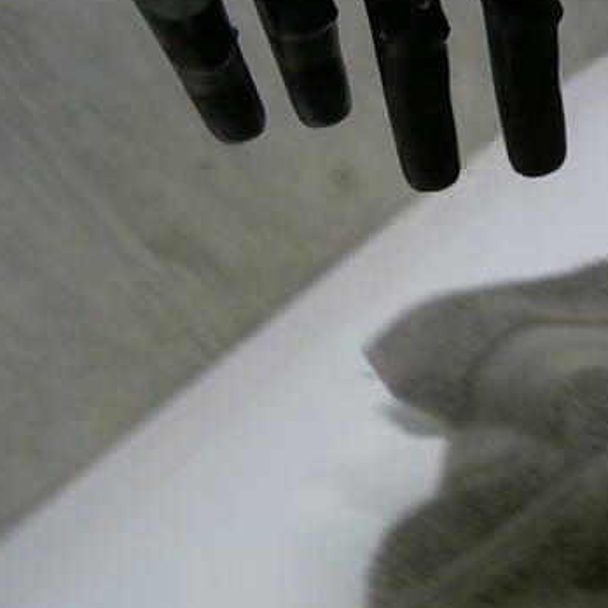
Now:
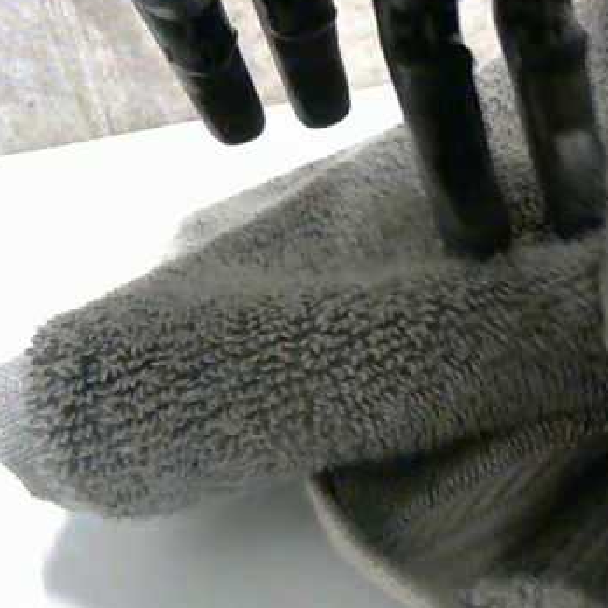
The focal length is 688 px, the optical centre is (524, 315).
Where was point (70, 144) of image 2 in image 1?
[199, 377]
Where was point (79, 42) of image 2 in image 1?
[173, 287]
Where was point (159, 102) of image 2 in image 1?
[254, 303]
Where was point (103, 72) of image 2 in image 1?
[200, 301]
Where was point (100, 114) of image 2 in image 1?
[210, 337]
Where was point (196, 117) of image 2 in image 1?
[289, 302]
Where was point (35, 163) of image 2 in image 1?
[185, 410]
